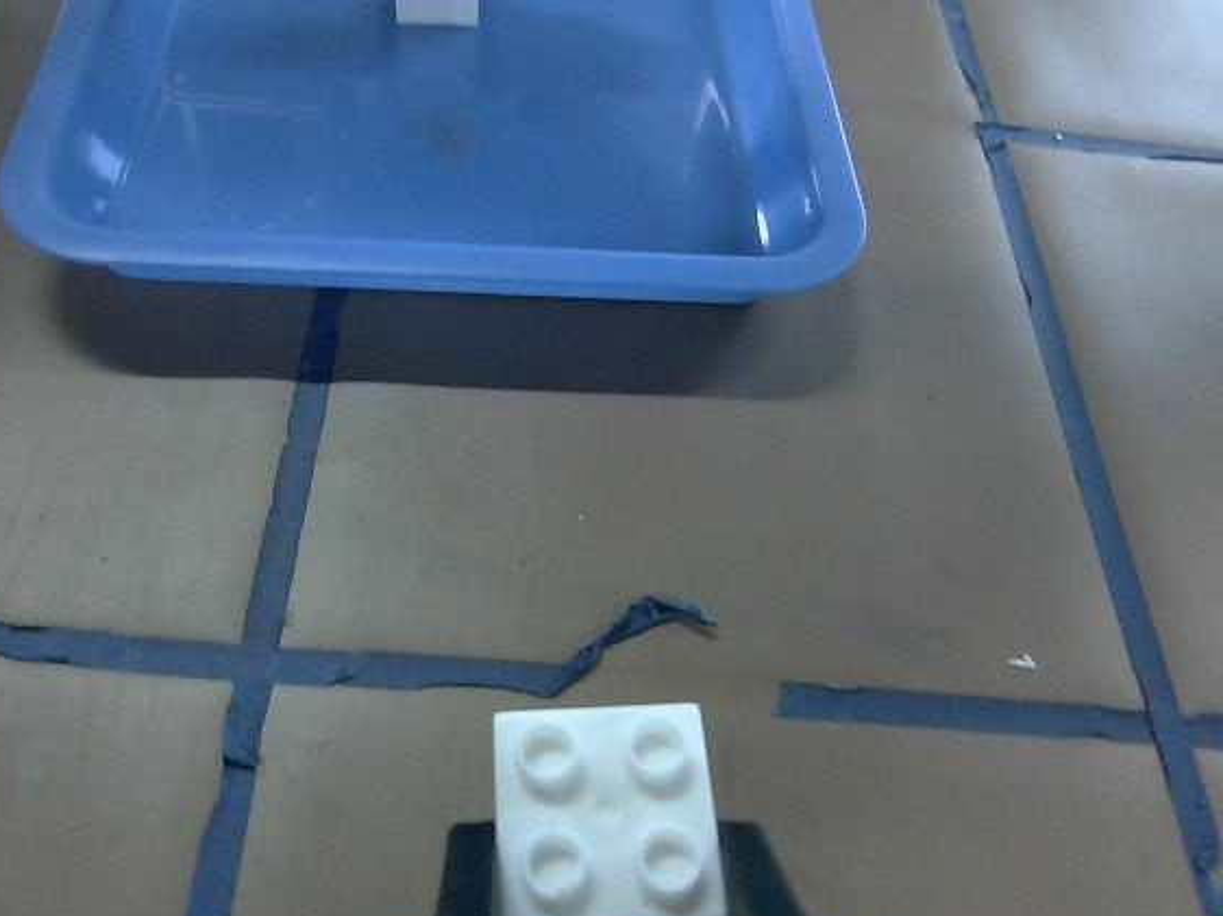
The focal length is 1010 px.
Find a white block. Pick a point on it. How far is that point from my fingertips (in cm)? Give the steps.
Where the fingertips would meet: at (607, 893), depth ~ 16.0 cm
White block: at (606, 806), depth ~ 14.3 cm
Ahead = object depth - fingertip depth = 14.3 - 16.0 = -1.7 cm
Right of the fingertips ~ -0.1 cm
Down from the fingertips ~ -1.9 cm
Straight-line distance = sqrt(ahead**2 + right**2 + down**2) = sqrt((-1.7)**2 + (-0.1)**2 + (-1.9)**2) = 2.6 cm
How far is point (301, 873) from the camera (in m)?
0.24
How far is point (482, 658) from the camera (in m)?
0.27
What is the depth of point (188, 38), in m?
0.40
